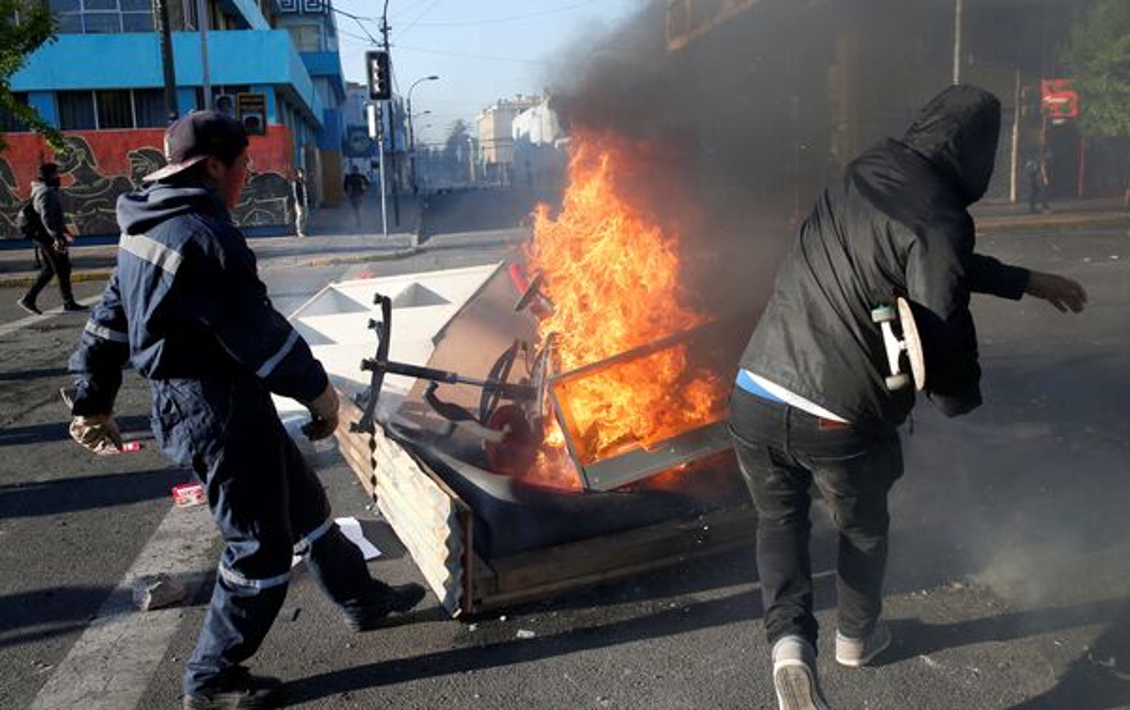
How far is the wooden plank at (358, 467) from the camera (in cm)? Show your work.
Edge pixels: (340, 443), (375, 498)
True span ≈ 34.9 cm
Span in the image = √((375 - 340)² + (498 - 443)²) = 65 px
Focal length ≈ 850 px
Distance from the camera = focal length × true span / span in the image = 850 × 34.9 / 65 = 456.4 cm
